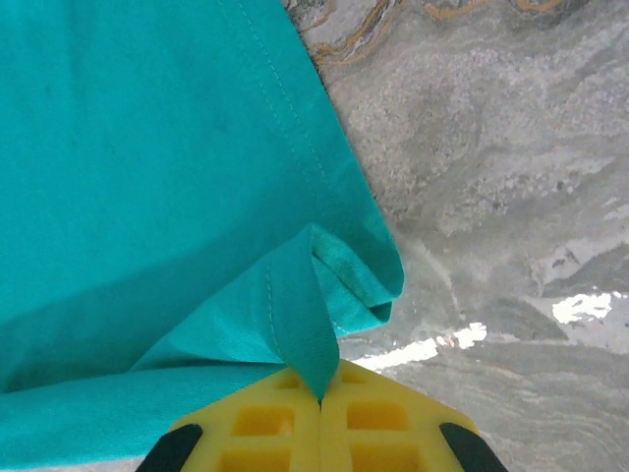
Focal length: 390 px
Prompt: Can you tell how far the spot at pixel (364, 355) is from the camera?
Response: 14.1 centimeters

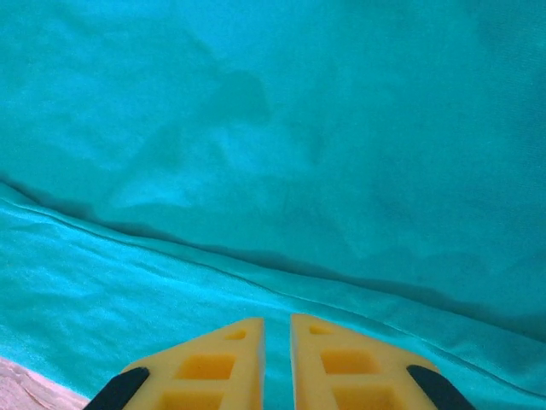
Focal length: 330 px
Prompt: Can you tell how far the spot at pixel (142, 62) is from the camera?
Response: 15.1 centimeters

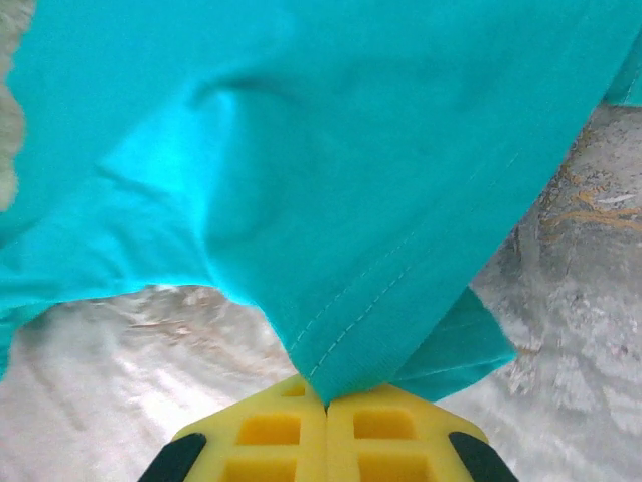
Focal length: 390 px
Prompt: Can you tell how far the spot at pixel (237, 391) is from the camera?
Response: 23.3 centimeters

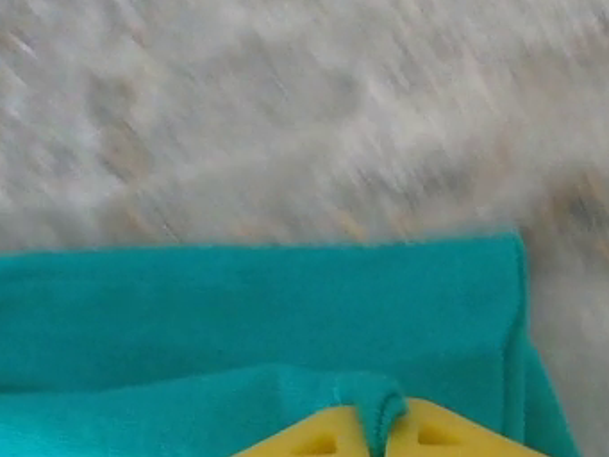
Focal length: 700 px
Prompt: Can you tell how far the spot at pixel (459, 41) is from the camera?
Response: 15.0 centimeters

